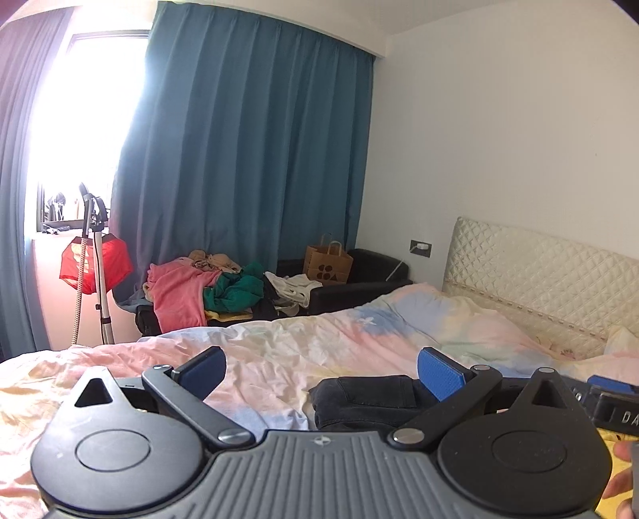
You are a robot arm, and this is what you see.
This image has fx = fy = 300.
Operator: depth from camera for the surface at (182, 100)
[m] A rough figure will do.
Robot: approximately 1.5 m
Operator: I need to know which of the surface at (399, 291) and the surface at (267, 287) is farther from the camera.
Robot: the surface at (267, 287)
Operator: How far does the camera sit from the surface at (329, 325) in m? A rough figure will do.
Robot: approximately 1.1 m
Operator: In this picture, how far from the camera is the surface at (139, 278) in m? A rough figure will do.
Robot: approximately 1.6 m
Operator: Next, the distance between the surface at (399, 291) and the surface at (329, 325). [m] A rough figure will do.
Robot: approximately 0.4 m
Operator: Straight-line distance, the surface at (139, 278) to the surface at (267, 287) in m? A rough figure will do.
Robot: approximately 0.8 m
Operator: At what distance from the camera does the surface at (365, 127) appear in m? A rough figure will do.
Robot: approximately 2.3 m
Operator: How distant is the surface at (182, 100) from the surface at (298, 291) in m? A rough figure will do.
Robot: approximately 1.5 m
